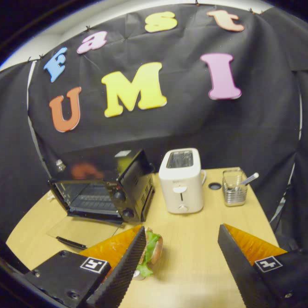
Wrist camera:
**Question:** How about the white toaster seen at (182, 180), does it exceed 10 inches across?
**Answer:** no

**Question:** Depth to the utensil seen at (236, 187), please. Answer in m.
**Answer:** about 0.476 meters

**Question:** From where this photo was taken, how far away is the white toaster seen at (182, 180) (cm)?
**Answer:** about 42.6 centimeters

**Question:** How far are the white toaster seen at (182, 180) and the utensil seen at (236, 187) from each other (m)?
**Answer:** about 0.197 meters

